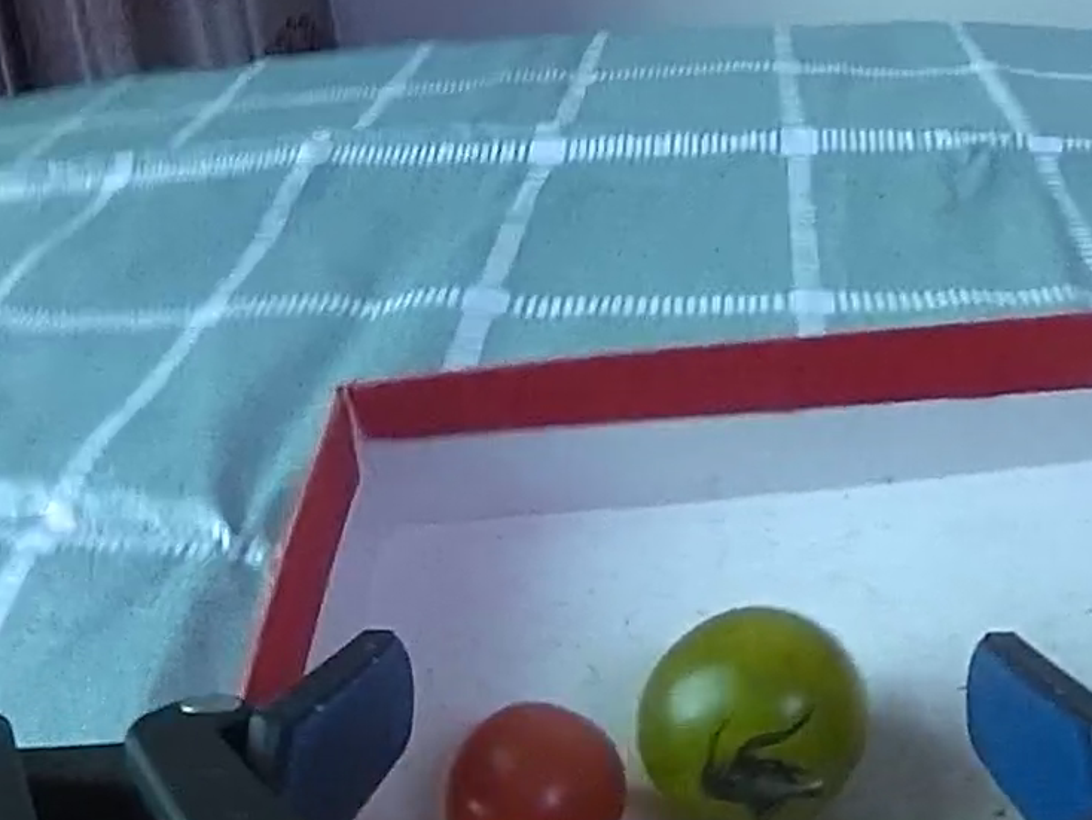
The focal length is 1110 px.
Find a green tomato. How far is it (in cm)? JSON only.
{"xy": [752, 722], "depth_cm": 15.1}
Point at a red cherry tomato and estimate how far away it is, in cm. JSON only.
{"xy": [536, 789], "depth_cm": 14.9}
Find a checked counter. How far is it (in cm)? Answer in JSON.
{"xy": [577, 213], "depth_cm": 36.2}
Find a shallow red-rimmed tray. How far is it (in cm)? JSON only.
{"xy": [1024, 347], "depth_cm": 22.9}
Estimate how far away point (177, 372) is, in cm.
28.8
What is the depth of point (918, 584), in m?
0.210
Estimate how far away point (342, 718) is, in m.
0.115
